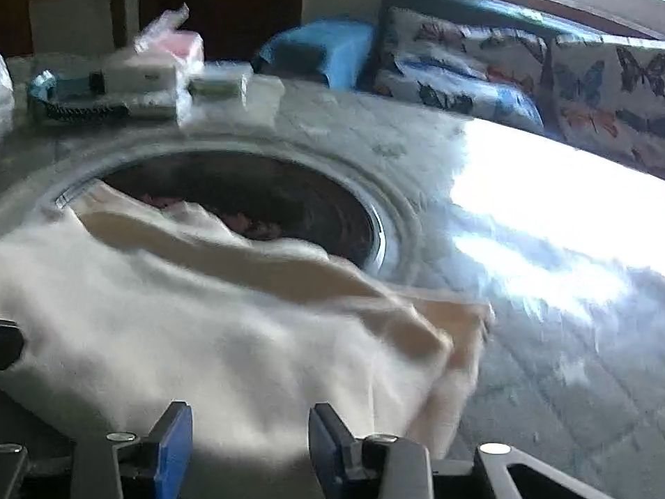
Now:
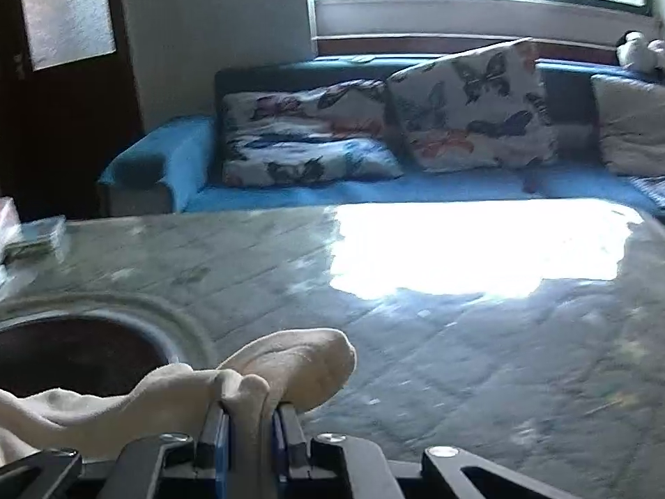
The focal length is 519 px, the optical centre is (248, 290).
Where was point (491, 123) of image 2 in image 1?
[638, 116]
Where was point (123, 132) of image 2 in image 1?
[281, 17]
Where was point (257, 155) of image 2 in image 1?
[412, 73]
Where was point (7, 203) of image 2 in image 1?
[196, 38]
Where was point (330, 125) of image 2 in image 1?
[487, 68]
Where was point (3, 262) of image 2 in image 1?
[188, 92]
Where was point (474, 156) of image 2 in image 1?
[615, 142]
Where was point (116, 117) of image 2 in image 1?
[276, 2]
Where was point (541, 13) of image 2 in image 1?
out of view
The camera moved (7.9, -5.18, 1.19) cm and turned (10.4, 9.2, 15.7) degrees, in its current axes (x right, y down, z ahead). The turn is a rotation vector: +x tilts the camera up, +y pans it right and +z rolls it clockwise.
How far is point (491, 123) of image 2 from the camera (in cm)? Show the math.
Same point in image 1: (638, 116)
Lens distortion: too large to triangulate
Depth by eye ≈ 169.0 cm
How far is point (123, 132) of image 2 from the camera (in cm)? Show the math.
Same point in image 1: (281, 17)
Lens distortion: too large to triangulate
Depth by eye ≈ 240.7 cm
